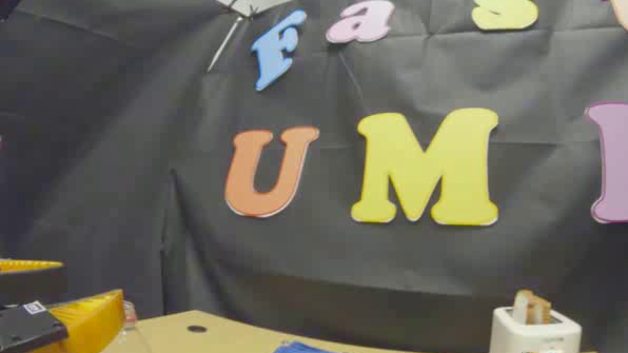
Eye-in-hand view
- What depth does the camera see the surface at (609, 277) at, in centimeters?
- From the viewpoint of this photo, the surface at (609, 277) is 44.8 cm away.
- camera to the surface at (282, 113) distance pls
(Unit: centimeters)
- The z-distance from the camera to the surface at (282, 113) is 107.6 cm.
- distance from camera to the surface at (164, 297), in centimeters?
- Looking through the camera, the surface at (164, 297) is about 104.9 cm away.
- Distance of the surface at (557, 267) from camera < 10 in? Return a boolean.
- false
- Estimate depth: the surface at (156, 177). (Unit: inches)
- Along the camera's viewing axis, the surface at (156, 177) is 45.1 in out.
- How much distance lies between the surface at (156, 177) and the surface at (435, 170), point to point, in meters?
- Going straight from the surface at (156, 177) to the surface at (435, 170) covers 0.965 m.
